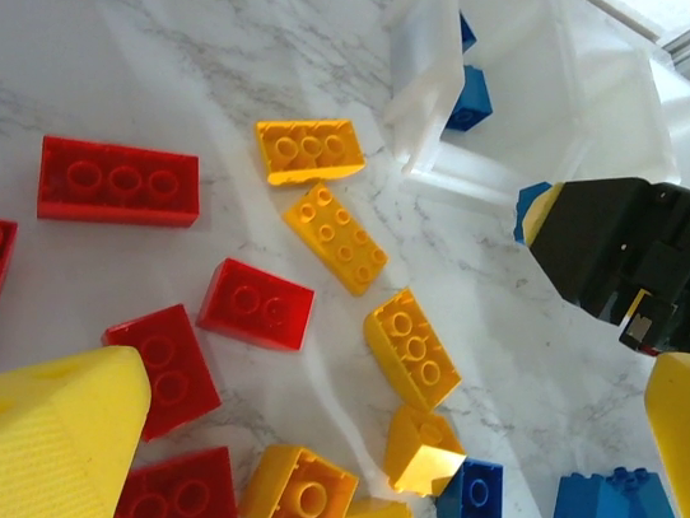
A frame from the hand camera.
Operator: What is the maximum extent of the yellow lego near (x=321, y=222)?
a. 6.2cm
b. 3.5cm
Robot: a
Operator: I'd like the distance from the camera to the blue lego near (x=471, y=499).
a. 16.1cm
b. 26.7cm
Robot: b
Operator: Please work out how wide the long red lego near (x=92, y=181) is.
a. 1.8cm
b. 3.4cm
Robot: b
